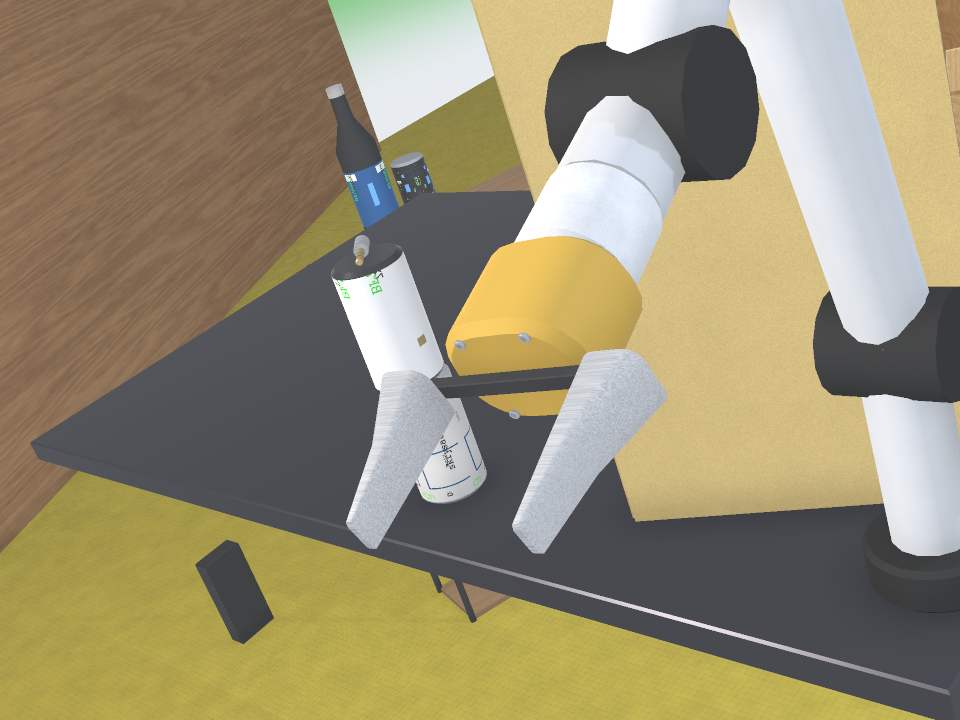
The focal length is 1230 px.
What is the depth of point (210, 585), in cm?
265.0
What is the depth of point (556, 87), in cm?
60.3
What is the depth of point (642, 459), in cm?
99.1
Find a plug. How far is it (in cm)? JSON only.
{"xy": [361, 248], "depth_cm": 106.5}
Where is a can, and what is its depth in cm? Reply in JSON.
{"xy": [387, 313], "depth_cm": 105.8}
